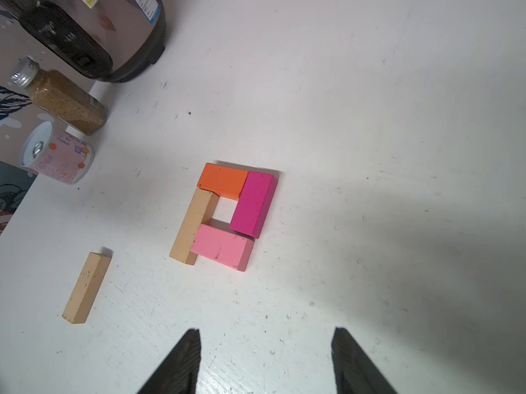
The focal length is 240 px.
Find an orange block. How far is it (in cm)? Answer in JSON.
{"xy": [222, 180], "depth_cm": 25.4}
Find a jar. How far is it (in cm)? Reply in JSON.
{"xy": [54, 93], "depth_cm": 35.8}
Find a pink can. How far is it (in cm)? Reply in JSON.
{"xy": [57, 154], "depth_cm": 35.5}
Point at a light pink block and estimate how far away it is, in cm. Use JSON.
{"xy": [224, 247], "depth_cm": 22.5}
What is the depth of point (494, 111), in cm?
18.8
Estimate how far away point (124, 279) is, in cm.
28.1
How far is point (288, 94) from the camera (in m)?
0.279
